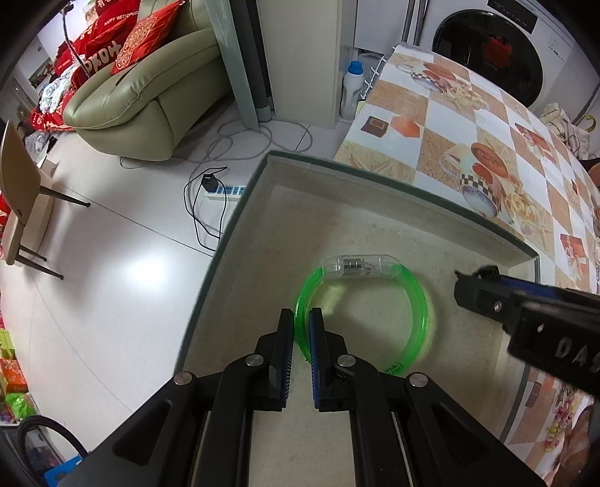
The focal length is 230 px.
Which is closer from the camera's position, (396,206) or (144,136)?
(396,206)

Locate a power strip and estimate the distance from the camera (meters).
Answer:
(225, 192), 0.803 meters

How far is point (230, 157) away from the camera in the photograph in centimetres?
88.1

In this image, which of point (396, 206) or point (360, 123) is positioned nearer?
point (396, 206)

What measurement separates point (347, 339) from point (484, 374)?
4.61 inches

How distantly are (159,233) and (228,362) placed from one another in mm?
873

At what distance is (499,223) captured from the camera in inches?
6.01

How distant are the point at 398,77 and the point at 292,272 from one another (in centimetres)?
27.6

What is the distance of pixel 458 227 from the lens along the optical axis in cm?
13.1

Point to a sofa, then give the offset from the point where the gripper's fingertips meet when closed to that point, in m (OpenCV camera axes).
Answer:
[150,94], offset (-0.429, -0.493, 0.294)

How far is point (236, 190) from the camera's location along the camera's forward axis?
803mm

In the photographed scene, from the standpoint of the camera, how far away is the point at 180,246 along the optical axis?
78.5cm

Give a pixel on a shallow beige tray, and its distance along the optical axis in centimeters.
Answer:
(338, 217), 15.3 centimeters

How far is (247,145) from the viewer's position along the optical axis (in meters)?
0.893

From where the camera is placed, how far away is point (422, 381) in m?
0.061

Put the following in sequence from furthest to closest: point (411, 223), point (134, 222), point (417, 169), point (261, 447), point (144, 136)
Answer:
point (134, 222) > point (144, 136) > point (417, 169) > point (411, 223) > point (261, 447)

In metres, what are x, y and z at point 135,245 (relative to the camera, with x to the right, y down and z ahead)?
(-0.709, -0.046, 0.796)

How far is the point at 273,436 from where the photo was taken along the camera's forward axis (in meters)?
0.111

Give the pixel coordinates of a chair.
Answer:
(19, 195)

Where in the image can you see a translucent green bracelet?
(422, 311)

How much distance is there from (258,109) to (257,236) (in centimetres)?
92.0

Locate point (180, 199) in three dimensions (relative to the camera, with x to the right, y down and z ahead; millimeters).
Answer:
(-502, -235, 838)
